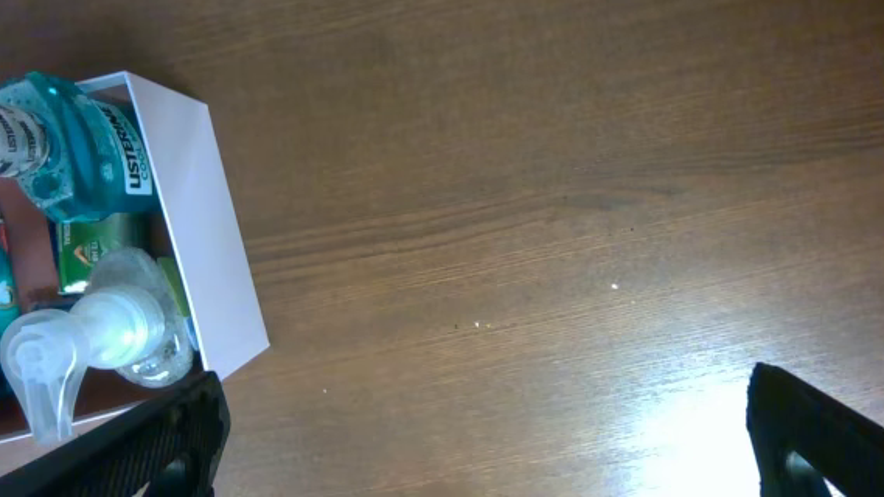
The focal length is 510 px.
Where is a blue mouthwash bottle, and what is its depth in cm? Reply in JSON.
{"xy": [59, 140], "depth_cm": 24.5}
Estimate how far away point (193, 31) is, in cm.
37.9
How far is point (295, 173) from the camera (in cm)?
38.2
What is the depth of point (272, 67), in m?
0.381
